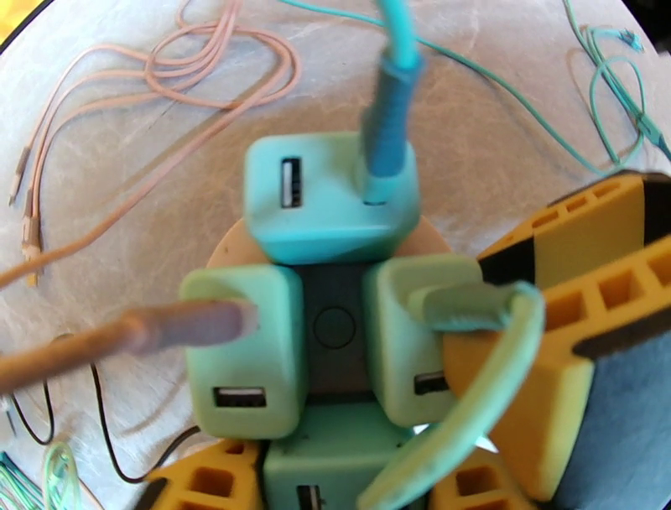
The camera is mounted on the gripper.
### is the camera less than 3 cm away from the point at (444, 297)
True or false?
False.

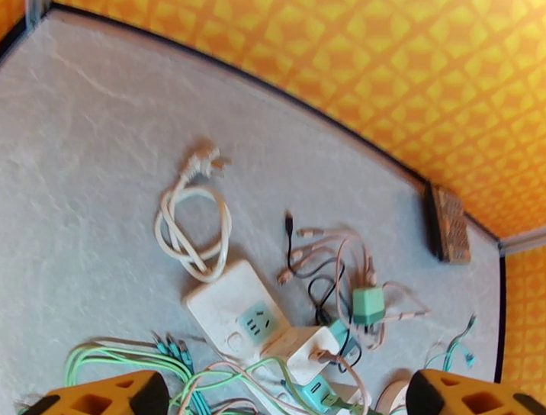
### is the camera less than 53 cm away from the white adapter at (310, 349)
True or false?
True.

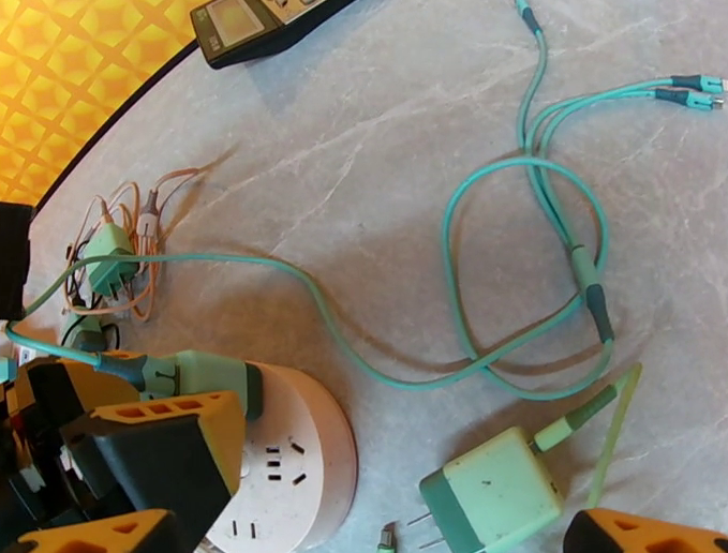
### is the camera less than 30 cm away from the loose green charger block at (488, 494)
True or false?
True.

